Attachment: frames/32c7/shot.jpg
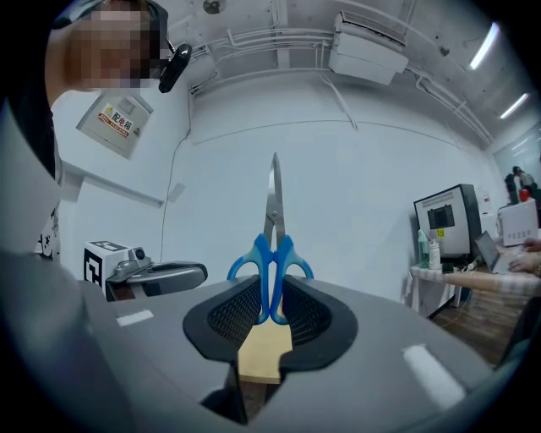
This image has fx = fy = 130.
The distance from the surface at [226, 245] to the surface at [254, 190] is 0.47 m.
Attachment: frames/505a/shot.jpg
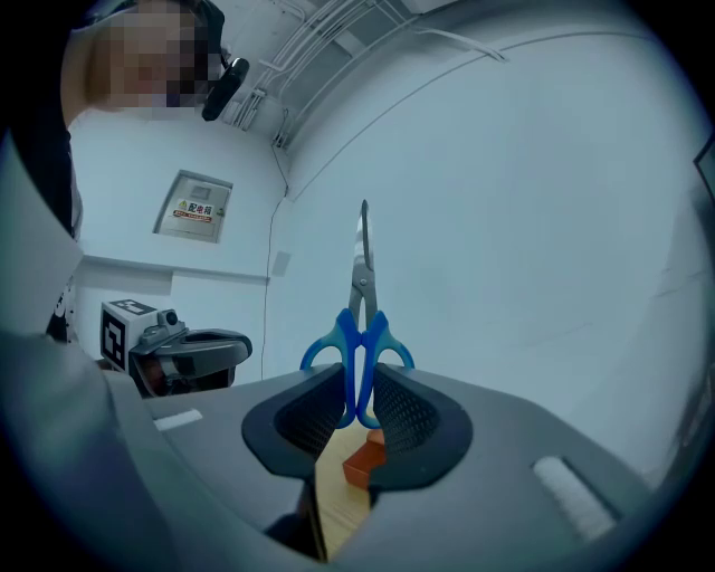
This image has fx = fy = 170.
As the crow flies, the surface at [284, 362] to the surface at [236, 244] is 0.94 m.
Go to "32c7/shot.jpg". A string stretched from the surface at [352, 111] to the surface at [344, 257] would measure 1.52 m.
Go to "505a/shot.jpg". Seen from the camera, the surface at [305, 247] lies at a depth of 1.07 m.
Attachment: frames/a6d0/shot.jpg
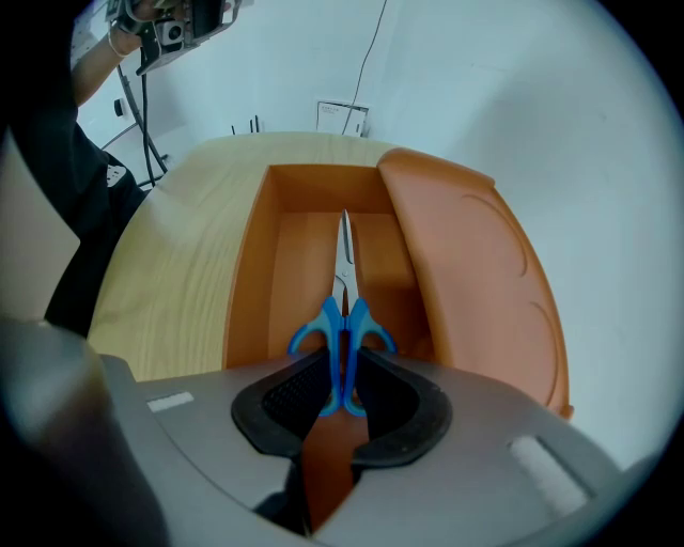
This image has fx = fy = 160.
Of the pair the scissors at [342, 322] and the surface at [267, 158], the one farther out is the surface at [267, 158].
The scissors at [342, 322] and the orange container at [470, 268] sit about 0.09 m from each other.
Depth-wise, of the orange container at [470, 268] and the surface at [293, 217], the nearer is the orange container at [470, 268].
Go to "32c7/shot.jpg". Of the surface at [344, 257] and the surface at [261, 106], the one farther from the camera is the surface at [261, 106].
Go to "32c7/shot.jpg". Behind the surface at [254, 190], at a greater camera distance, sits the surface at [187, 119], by 0.19 m.
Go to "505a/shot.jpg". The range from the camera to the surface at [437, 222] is 0.50 m.
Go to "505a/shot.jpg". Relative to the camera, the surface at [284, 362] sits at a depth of 1.11 m.
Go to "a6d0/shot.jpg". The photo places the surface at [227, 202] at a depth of 0.17 m.
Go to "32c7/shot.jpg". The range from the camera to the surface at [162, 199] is 0.90 m.
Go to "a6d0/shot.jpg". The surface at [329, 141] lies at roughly 0.26 m from the camera.
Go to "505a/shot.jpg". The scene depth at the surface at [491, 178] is 0.38 m.
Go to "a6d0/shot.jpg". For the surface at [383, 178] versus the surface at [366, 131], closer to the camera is the surface at [383, 178].
